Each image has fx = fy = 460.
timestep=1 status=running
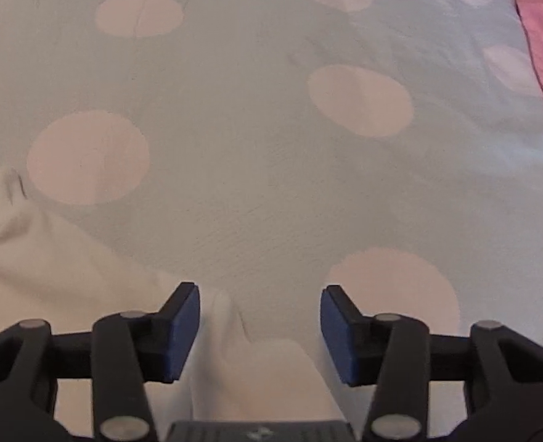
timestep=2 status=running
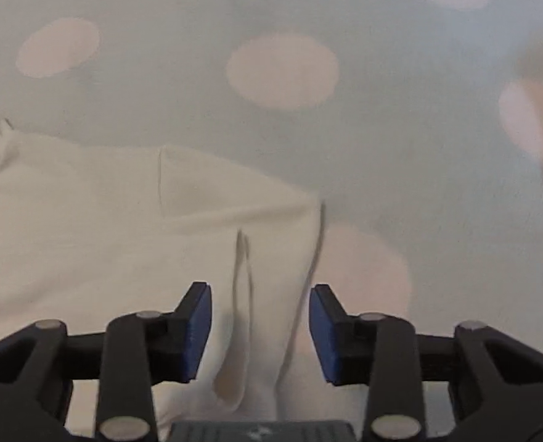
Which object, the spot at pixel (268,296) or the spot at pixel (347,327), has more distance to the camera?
spot at pixel (268,296)

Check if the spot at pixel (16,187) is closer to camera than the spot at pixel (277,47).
yes

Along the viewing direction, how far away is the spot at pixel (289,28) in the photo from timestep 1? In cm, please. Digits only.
34

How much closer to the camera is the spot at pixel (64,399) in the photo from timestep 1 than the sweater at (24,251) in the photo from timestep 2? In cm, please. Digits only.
8

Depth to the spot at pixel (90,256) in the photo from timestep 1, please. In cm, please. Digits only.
22

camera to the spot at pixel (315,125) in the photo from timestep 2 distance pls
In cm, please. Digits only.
27

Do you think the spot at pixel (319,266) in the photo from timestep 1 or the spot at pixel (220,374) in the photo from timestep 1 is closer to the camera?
spot at pixel (220,374) in the photo from timestep 1

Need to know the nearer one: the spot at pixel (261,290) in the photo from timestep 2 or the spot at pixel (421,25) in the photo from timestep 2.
spot at pixel (261,290) in the photo from timestep 2

